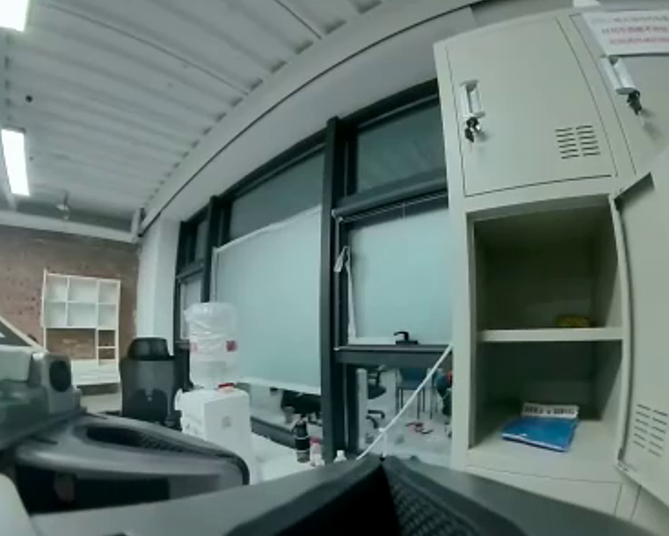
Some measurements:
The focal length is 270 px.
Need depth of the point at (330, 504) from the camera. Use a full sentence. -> The photo places the point at (330, 504) at a depth of 0.06 metres.
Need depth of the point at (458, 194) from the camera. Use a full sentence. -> The photo places the point at (458, 194) at a depth of 0.48 metres.
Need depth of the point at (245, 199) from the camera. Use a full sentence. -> The photo places the point at (245, 199) at a depth of 2.82 metres.
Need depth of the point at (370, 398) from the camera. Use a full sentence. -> The photo places the point at (370, 398) at a depth of 1.54 metres.
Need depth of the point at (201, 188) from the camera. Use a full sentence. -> The photo places the point at (201, 188) at a depth of 3.00 metres.
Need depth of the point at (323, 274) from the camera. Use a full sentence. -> The photo places the point at (323, 274) at a depth of 1.64 metres.
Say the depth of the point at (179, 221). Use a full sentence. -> In camera coordinates, the point at (179, 221) has a depth of 3.75 metres.
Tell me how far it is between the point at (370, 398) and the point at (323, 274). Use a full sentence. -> In the real scene, the point at (370, 398) and the point at (323, 274) are separated by 0.81 metres, point to point.
